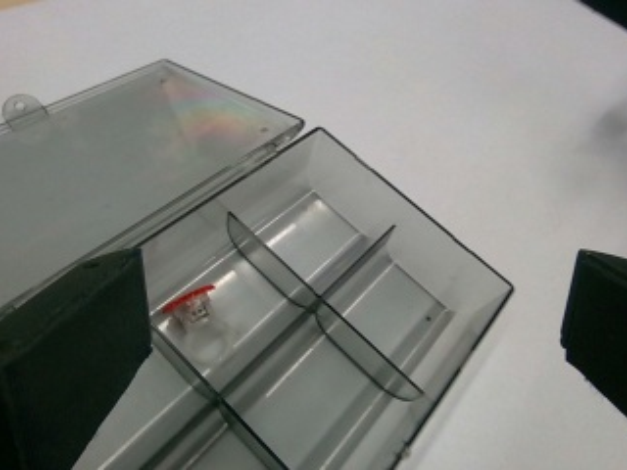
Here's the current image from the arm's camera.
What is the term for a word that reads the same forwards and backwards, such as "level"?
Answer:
Such a word is called a palindrome.
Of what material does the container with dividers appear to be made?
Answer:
The container appears to be made of transparent, grey-tinted plastic.
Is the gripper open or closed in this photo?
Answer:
The gripper is open, with its two dark fingers apart at the left and right edges of the view.
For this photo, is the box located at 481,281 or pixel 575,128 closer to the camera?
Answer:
The box located at 481,281.
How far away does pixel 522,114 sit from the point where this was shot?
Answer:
33.9 centimetres.
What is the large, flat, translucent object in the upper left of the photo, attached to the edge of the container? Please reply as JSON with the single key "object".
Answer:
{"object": "hinged lid"}
